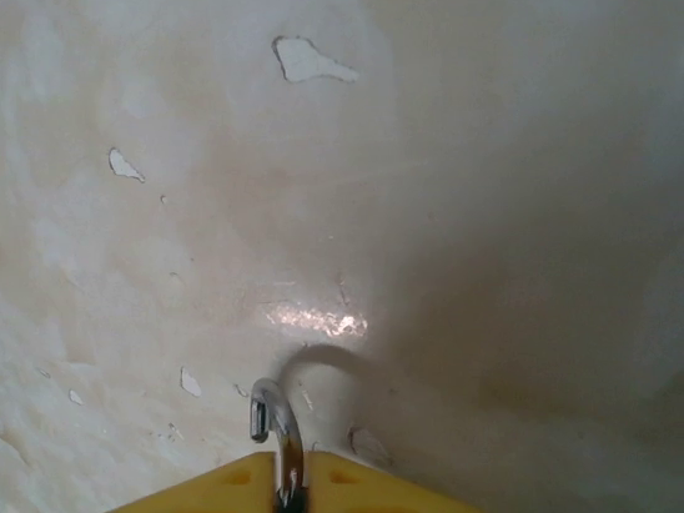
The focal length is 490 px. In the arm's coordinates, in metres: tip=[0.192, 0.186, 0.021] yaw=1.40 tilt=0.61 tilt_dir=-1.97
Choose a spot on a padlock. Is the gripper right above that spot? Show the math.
Padlock: at (287, 454)
Spot straight below the gripper: (300, 467)
Gap right in the image ~ -0.002 m
Gap up in the image ~ 0.002 m
Image right, in the arm's axes = (cos(yaw), sin(yaw)) = (cos(1.40), sin(1.40)) = (0.170, 0.985)
Image up, in the arm's axes = (-sin(yaw), cos(yaw)) = (-0.985, 0.170)
Move = gap right * image right + gap up * image up = -0.002 * (0.170, 0.985) + 0.002 * (-0.985, 0.170) = (-0.002, -0.002) m
New position = tip + move = (0.192, 0.186) + (-0.002, -0.002) = (0.190, 0.184) m
Distance to move = sqrt((-0.002)**2 + (-0.002)**2) = 0.003 m
Lined up (within 0.02 m)? 0.003 < 0.02, so yes
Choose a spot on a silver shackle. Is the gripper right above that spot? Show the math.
Silver shackle: at (268, 406)
Spot straight below the gripper: (300, 467)
Gap right in the image ~ -0.011 m
Gap up in the image ~ 0.006 m
Image right, in the arm's axes = (cos(yaw), sin(yaw)) = (cos(1.40), sin(1.40)) = (0.170, 0.985)
Image up, in the arm's axes = (-sin(yaw), cos(yaw)) = (-0.985, 0.170)
Move = gap right * image right + gap up * image up = -0.011 * (0.170, 0.985) + 0.006 * (-0.985, 0.170) = (-0.008, -0.010) m
New position = tip + move = (0.192, 0.186) + (-0.008, -0.010) = (0.184, 0.176) m
Distance to move = sqrt((-0.008)**2 + (-0.010)**2) = 0.013 m
Lined up (within 0.02 m)? 0.013 < 0.02, so yes
